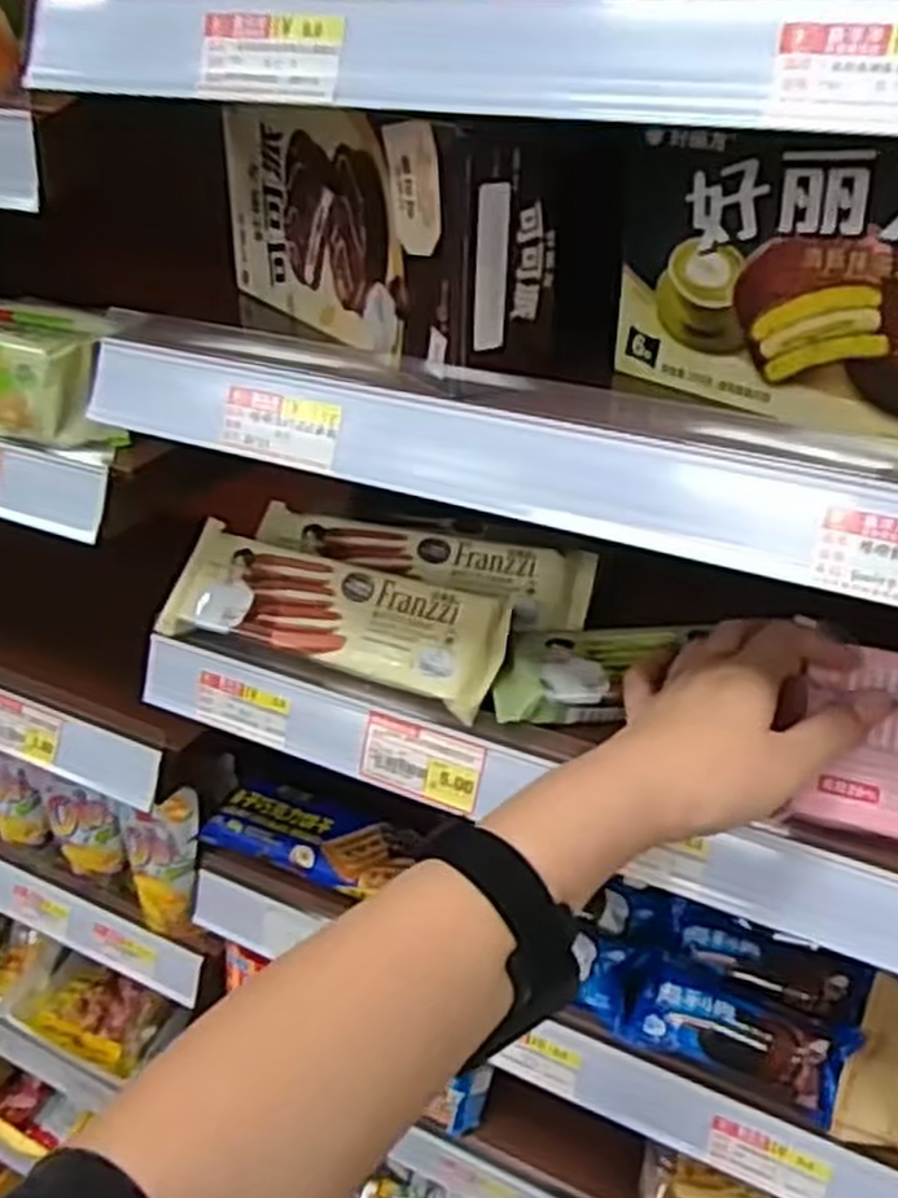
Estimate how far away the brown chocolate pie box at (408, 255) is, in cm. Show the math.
Endpoints: (230, 237), (556, 237)
True size: about 15.6 cm
Apparent size = 556 - 230 = 326 px
Focal length: about 1030 px
Depth = focal length * true size / apparent size = 1030 * 15.6 / 326 = 49.3 cm
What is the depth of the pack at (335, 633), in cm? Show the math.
Endpoints: (181, 571), (501, 665)
True size: about 18.7 cm
Apparent size = sqrt((501 - 181)^2 + (665 - 571)^2) = 334 px
Depth = focal length * true size / apparent size = 1030 * 18.7 / 334 = 57.7 cm
